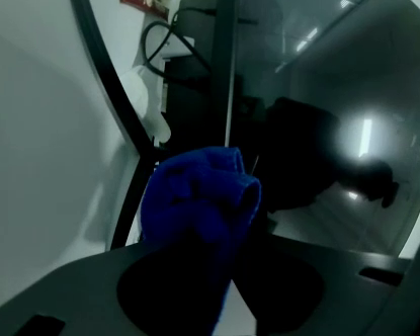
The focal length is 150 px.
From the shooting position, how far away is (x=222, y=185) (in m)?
0.097

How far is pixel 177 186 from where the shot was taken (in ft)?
0.339

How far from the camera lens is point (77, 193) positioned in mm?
110

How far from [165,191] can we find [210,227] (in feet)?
0.134

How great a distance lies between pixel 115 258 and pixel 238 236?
0.066 meters

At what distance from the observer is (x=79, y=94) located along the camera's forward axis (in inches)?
3.72

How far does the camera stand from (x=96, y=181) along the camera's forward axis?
0.443 feet

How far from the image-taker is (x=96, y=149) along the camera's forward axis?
12.9 centimetres

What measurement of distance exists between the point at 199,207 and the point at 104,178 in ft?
0.388

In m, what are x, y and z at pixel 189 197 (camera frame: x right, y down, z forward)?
(-0.014, 0.020, 0.102)

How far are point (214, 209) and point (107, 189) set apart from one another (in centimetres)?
13.0

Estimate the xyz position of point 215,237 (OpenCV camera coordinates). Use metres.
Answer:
(0.003, 0.042, 0.089)

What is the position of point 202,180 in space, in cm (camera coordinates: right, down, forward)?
(-0.5, 0.8, 10.0)

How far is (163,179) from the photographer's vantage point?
107 mm

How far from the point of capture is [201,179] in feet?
0.330

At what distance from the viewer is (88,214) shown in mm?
125
